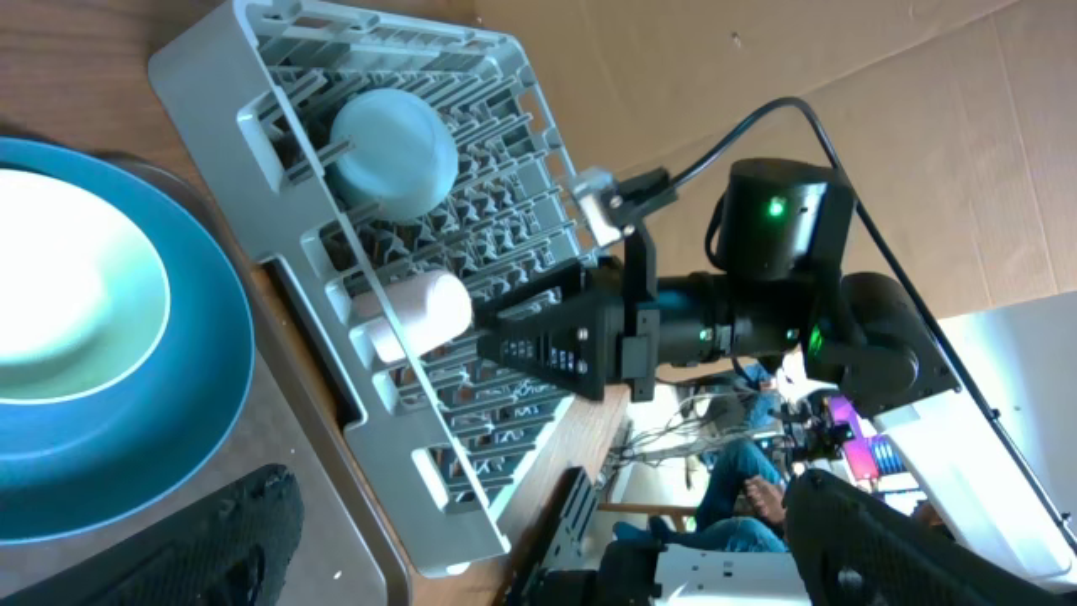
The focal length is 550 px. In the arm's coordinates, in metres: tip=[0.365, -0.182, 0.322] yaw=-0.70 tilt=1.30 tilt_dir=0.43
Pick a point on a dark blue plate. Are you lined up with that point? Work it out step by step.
Dark blue plate: pixel (103, 451)
Going straight down, the gripper lands: left of the picture
Error right in the picture: about 0.036 m
Error up in the picture: about 0.079 m
Picture right, in the arm's axes = (cos(yaw), sin(yaw)) = (cos(-0.70), sin(-0.70)) = (0.765, -0.644)
Picture up, in the arm's axes = (-sin(yaw), cos(yaw)) = (0.644, 0.765)
Move = error right * picture right + error up * picture up = 0.036 * (0.765, -0.644) + 0.079 * (0.644, 0.765) = (0.078, 0.037) m
New position = tip + move = (0.365, -0.182) + (0.078, 0.037) = (0.443, -0.145) m
Length of the move = sqrt(0.078^2 + 0.037^2) = 0.086 m
Lined up (within 0.02 m)? 0.086 >= 0.02, so no
